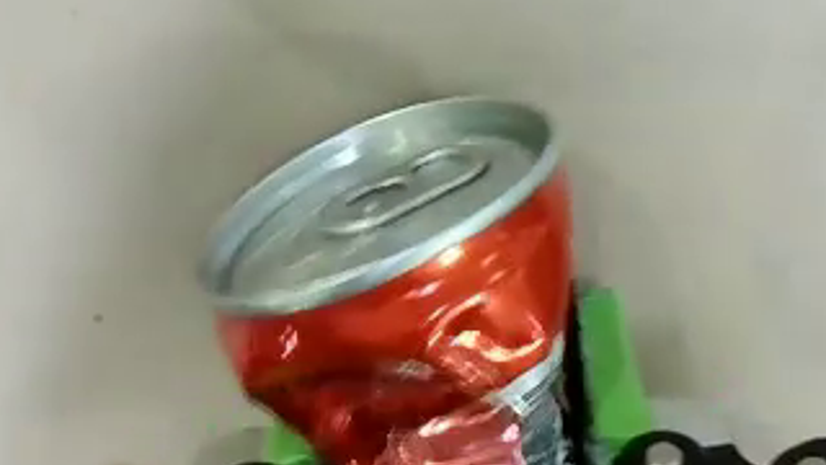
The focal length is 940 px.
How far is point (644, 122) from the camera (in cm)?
15.1
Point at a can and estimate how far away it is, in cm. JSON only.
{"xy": [385, 277], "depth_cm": 11.5}
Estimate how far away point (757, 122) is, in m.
0.151
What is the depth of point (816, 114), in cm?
15.1
